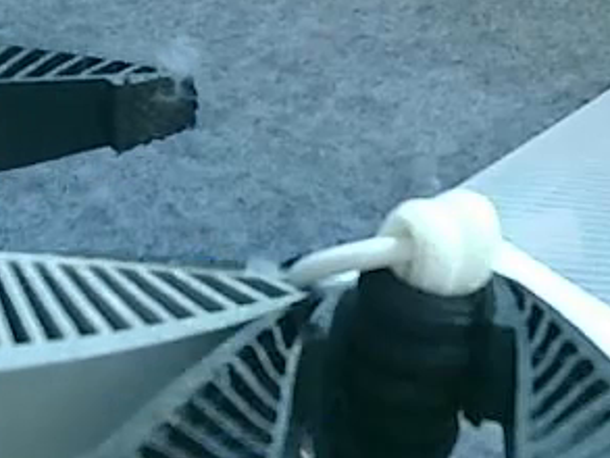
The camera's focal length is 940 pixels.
**What's the straight distance from the point at (238, 48) over to the point at (163, 186)? Answer in centimetres. Answer in JSON.**
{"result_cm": 7.1}

**Distance between the point at (19, 198) and the point at (150, 275) please
Answer in centimetres. Answer in JSON.**
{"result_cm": 23.6}

**How long would a straight line from the point at (509, 240) to the point at (282, 215) be? Answer in centimetres. Answer in JSON.**
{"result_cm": 8.0}

**How far does the point at (509, 240) lie from the point of view of this shot? Answer in centimetres. Answer in JSON.**
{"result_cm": 28.6}

**Which is farther away in this picture, the point at (150, 275) or the point at (238, 48)? Answer in JSON.**
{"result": "point at (238, 48)"}

**what is distance of the point at (163, 186) to the camera
Answer in centimetres. Answer in JSON.**
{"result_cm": 34.2}

**How much farther away does the point at (282, 215) sit than the point at (419, 411)? Answer in centimetres. Answer in JSON.**
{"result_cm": 20.4}

